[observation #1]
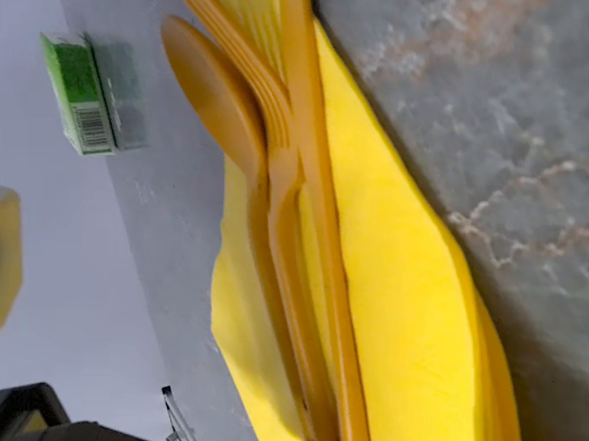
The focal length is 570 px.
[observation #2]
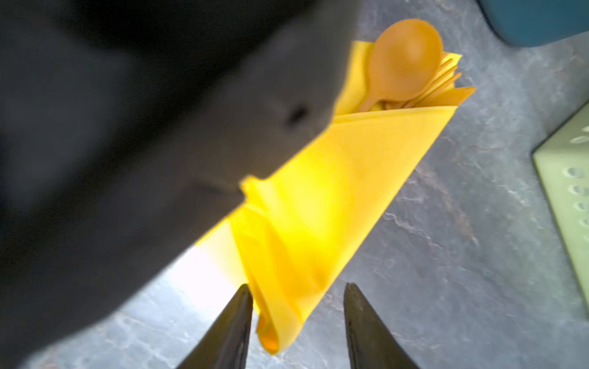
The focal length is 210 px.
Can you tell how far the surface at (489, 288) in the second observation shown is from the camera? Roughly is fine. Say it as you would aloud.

one hundred seventy-three millimetres

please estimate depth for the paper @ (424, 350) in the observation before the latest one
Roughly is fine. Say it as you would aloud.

one hundred sixteen millimetres

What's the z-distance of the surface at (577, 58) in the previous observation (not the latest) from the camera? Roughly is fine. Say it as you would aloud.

seventy-one millimetres

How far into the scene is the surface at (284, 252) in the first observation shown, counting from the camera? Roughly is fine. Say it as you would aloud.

one hundred seventy millimetres

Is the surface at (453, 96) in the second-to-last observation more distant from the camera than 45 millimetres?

yes

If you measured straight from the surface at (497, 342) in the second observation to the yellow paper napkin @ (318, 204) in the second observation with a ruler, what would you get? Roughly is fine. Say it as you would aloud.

two hundred ten millimetres

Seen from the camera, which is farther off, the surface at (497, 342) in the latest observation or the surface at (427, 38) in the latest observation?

the surface at (497, 342) in the latest observation

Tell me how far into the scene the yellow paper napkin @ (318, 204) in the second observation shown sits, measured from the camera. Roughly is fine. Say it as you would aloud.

one hundred nineteen millimetres

